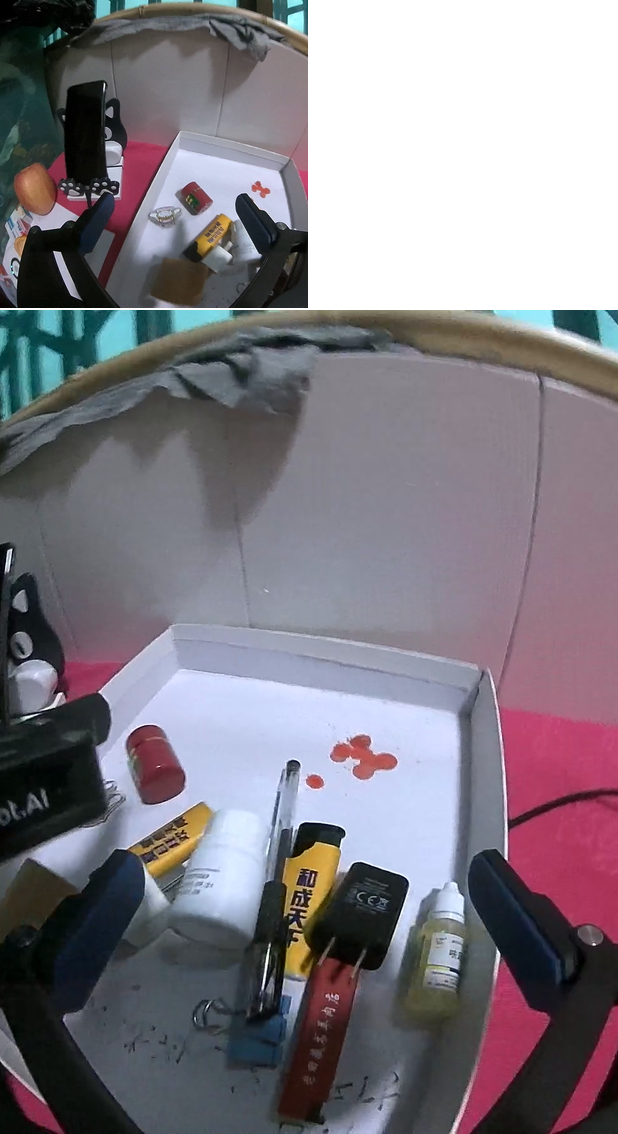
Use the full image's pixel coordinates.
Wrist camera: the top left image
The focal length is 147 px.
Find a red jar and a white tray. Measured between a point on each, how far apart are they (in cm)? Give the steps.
Red jar: pixel (197, 198), depth ≈ 18.8 cm
White tray: pixel (226, 142), depth ≈ 26.8 cm
Gap across the image ≈ 10.8 cm
Depth gap = 26.8 - 18.8 = 8.0 cm
Distance = √(gap across the image² + depth gap²) = √(10.8² + 8.0²) = 13.4 cm
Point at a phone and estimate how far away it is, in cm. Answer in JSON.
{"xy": [86, 132], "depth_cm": 18.7}
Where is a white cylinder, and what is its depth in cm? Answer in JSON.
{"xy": [246, 245], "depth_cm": 12.9}
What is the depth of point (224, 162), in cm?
28.0
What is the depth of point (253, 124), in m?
0.238
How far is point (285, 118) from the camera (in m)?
0.212
